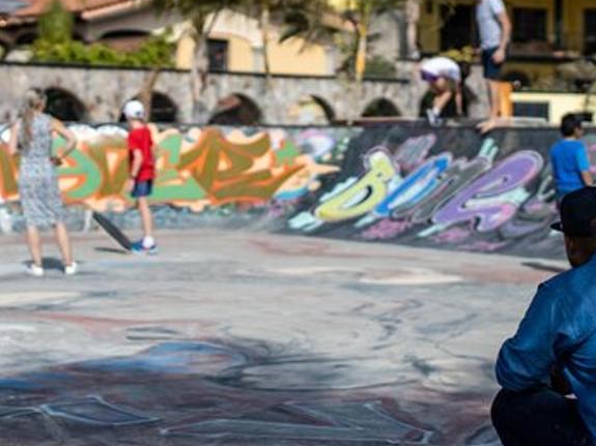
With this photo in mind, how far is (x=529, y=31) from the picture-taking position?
58.7 meters

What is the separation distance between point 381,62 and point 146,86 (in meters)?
13.2

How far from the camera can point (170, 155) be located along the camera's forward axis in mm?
22908

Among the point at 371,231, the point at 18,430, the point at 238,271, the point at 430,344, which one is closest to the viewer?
the point at 18,430

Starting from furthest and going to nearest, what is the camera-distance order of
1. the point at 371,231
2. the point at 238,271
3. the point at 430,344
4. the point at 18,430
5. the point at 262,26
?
the point at 262,26
the point at 371,231
the point at 238,271
the point at 430,344
the point at 18,430

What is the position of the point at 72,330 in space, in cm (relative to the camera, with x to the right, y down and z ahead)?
(-158, 75, 1067)

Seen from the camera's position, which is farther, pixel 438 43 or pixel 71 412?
pixel 438 43

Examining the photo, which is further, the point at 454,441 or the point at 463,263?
the point at 463,263

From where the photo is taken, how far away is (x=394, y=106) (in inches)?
1626

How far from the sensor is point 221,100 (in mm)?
38663

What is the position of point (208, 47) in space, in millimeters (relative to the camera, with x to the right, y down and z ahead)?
(-2620, -5179, 44639)

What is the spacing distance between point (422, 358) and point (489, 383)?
38.5 inches

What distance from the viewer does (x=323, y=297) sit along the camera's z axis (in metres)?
13.1

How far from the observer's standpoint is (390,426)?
7.61 metres

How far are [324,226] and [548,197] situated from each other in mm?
4110

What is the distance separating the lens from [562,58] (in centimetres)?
5845

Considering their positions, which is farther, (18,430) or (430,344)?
(430,344)

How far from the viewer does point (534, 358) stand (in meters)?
4.95

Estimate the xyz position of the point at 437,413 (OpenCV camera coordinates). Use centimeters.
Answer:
(73, 99, 796)

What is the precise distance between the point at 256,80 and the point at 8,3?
13439 millimetres

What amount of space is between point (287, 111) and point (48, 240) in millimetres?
19890

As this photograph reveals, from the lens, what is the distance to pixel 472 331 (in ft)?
36.2

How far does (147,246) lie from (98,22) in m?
28.6
